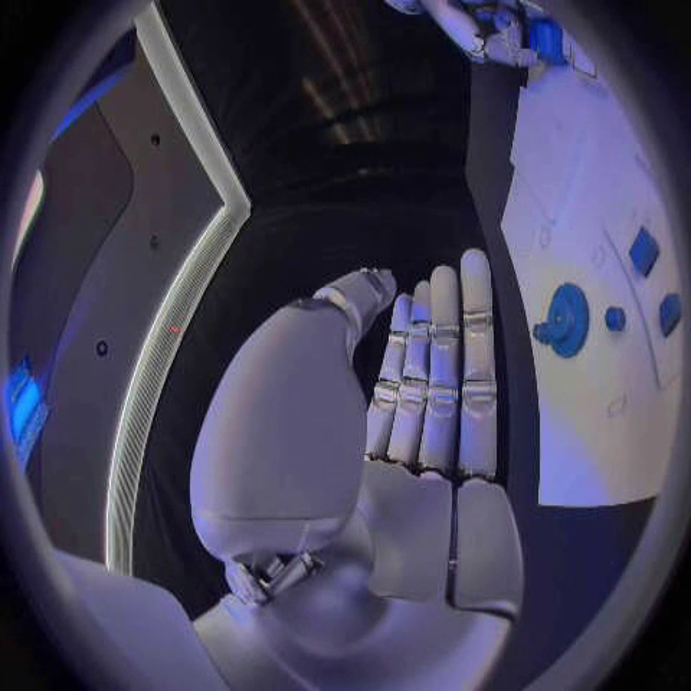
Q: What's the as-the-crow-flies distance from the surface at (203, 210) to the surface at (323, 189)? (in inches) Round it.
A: 40 inches
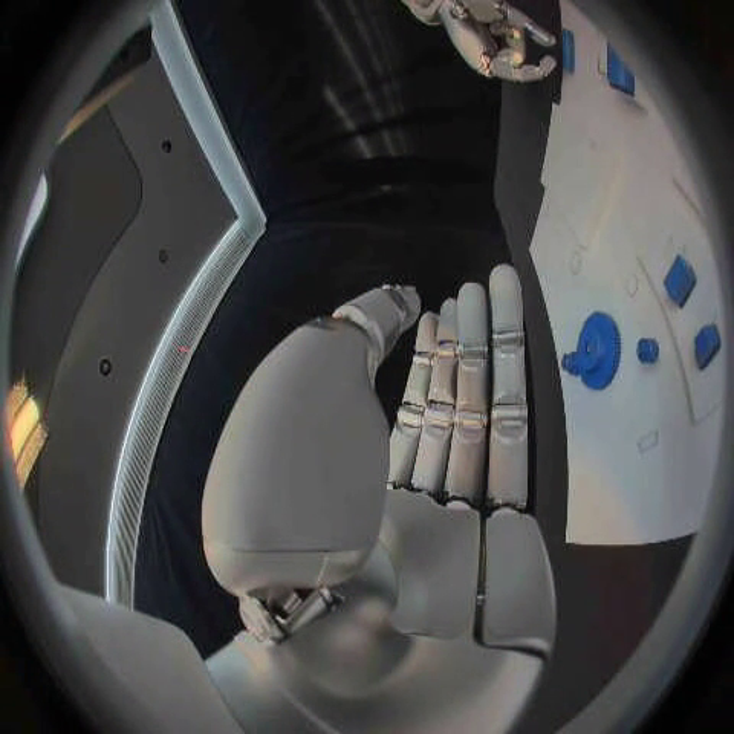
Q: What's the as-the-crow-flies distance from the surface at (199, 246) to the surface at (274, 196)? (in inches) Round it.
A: 27 inches
